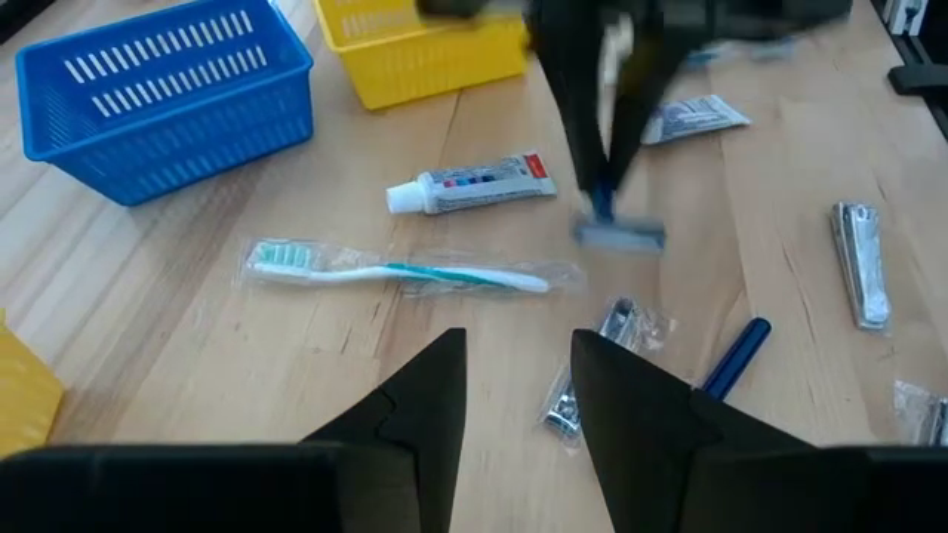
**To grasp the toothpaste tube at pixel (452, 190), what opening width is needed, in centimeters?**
Somewhere near 2.4 cm.

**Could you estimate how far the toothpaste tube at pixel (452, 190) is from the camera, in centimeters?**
About 27.5 cm.

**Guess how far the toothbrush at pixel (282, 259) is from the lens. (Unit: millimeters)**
About 256 mm from the camera.

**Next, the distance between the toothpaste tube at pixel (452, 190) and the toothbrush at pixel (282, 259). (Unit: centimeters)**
I'd say 10.1 cm.

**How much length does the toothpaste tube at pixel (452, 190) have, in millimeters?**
That's around 101 mm.

